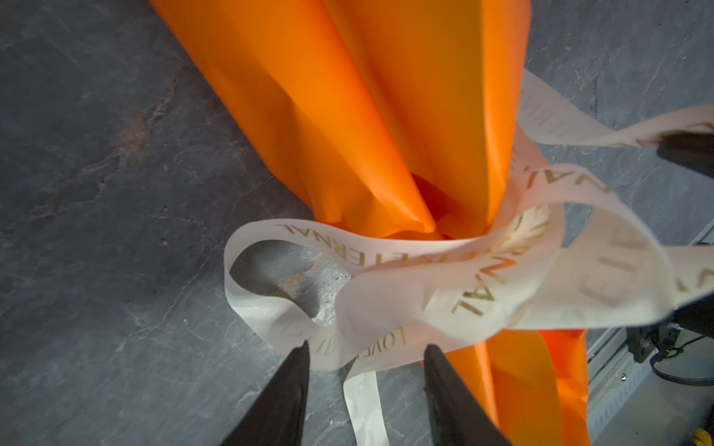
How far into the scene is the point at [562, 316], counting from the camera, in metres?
0.077 m
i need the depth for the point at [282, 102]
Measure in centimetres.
7.1 cm
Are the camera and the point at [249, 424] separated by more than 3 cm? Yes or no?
Yes
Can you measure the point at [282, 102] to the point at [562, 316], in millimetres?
102 mm
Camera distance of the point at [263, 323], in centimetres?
14.5 cm
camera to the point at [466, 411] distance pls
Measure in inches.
2.5 in
